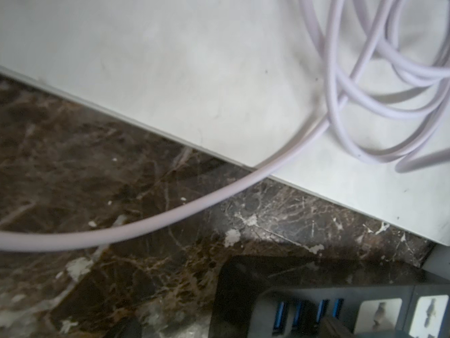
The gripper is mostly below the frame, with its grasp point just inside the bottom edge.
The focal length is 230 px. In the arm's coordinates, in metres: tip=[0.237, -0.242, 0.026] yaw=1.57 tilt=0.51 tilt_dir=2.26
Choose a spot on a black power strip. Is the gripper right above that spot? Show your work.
Black power strip: pixel (301, 292)
Spot straight below the gripper: (226, 329)
Offset right in the image ~ 0.027 m
Offset up in the image ~ 0.016 m
Image right, in the arm's axes = (cos(yaw), sin(yaw)) = (cos(1.57), sin(1.57)) = (0.001, 1.000)
Image up, in the arm's axes = (-sin(yaw), cos(yaw)) = (-1.000, 0.001)
Move = offset right * image right + offset up * image up = 0.027 * (0.001, 1.000) + 0.016 * (-1.000, 0.001) = (-0.016, 0.027) m
Target = tip + move = (0.237, -0.242) + (-0.016, 0.027) = (0.221, -0.215) m
Length of the move = sqrt((-0.016)**2 + 0.027**2) = 0.031 m
Lined up (within 0.02 m)? 0.031 >= 0.02, so no
